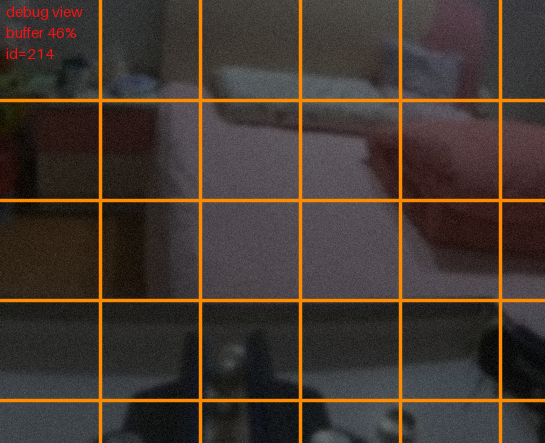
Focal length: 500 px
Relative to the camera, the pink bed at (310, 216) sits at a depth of forty-six inches.
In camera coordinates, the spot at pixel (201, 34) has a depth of seventy-four inches.
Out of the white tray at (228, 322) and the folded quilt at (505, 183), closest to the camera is the white tray.
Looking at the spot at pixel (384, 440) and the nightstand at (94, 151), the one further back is the nightstand at (94, 151).
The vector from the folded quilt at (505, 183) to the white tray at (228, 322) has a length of thirty-nine inches.
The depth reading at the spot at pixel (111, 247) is sixty-six inches.
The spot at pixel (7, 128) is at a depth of sixty-eight inches.
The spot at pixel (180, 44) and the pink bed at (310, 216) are forty-three inches apart.
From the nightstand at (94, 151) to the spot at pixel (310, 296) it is forty-six inches.
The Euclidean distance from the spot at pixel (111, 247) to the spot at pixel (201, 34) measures thirty-six inches.
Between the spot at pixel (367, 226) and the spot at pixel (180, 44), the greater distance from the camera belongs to the spot at pixel (180, 44).
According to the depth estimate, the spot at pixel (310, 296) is thirty-six inches from the camera.
